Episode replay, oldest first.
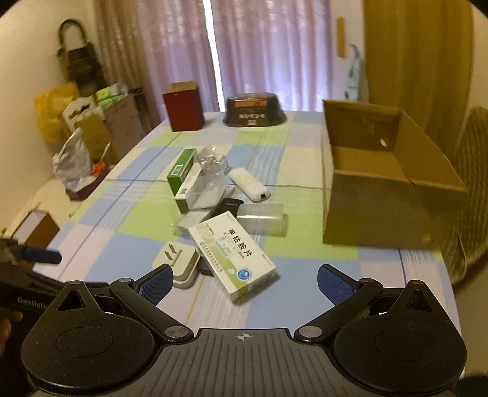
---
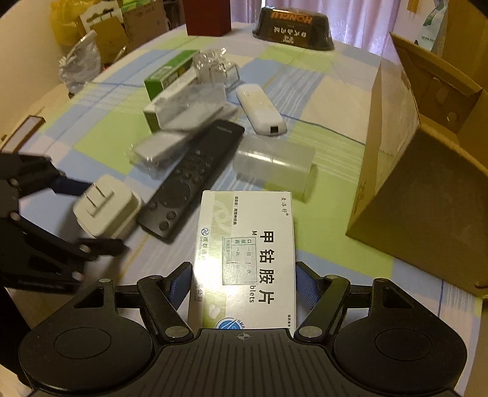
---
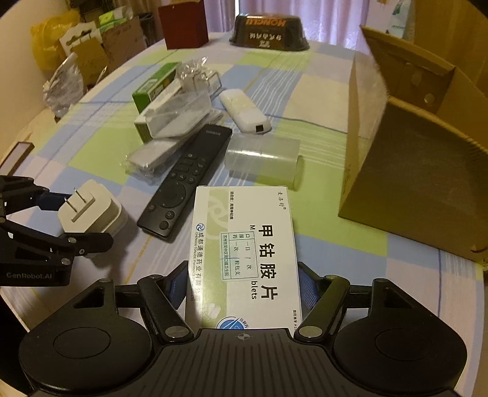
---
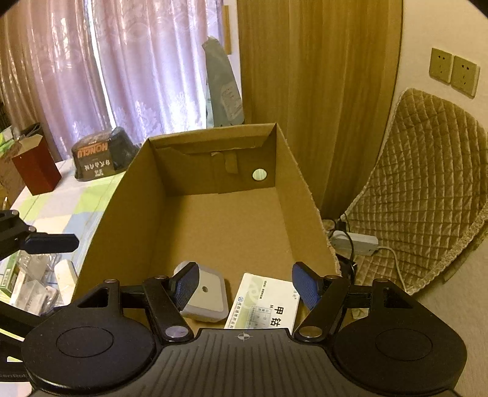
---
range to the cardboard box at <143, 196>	31 centimetres
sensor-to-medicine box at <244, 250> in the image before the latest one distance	13 centimetres
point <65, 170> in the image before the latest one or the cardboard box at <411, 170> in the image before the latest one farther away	point <65, 170> in the image before the latest one
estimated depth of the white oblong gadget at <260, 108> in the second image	27 centimetres
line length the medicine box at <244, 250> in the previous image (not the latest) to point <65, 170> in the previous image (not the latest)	32 centimetres
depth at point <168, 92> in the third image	29 centimetres
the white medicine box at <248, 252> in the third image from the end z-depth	13 centimetres
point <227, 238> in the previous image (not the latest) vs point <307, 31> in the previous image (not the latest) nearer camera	point <227, 238> in the previous image (not the latest)
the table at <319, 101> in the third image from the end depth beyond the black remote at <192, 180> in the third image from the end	9 centimetres
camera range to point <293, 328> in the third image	11 centimetres
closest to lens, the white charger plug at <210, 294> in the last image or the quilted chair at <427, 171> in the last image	the white charger plug
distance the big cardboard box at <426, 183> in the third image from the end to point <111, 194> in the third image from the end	25 centimetres
